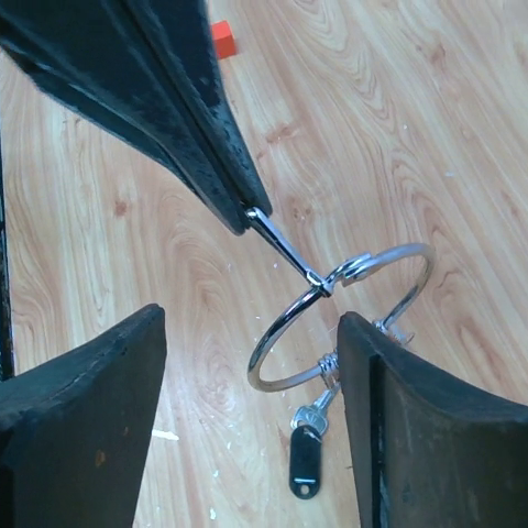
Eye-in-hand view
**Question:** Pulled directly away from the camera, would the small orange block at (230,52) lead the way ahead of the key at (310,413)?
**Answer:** yes

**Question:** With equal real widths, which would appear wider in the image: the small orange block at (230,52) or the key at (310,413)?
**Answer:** the key

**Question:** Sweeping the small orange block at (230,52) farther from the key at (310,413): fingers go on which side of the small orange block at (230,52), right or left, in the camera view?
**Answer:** right

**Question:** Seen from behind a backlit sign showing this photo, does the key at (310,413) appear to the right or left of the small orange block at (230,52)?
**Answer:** left

